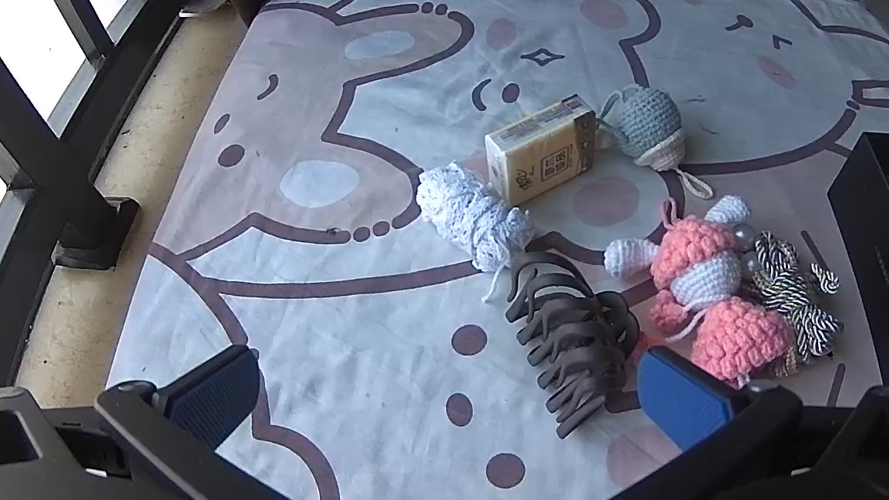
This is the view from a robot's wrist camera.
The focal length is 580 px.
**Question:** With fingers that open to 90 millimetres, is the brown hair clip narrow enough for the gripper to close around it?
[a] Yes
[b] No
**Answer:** [a] Yes

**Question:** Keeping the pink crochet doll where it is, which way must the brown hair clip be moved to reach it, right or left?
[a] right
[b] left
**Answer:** [a] right

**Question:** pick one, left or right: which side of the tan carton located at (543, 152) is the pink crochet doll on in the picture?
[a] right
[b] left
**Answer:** [a] right

